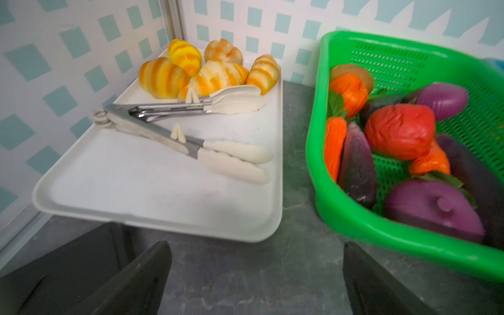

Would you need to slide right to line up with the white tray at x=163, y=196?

No.

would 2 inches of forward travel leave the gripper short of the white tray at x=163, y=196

Yes.

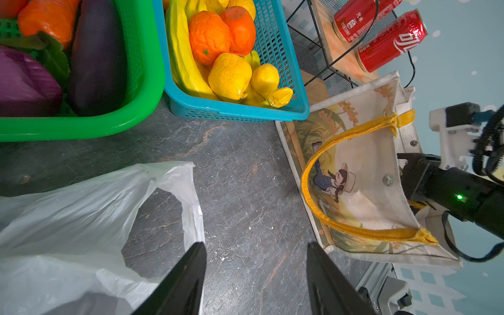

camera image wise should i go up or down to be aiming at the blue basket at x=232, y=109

up

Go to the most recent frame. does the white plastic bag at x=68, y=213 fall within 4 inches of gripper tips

No.

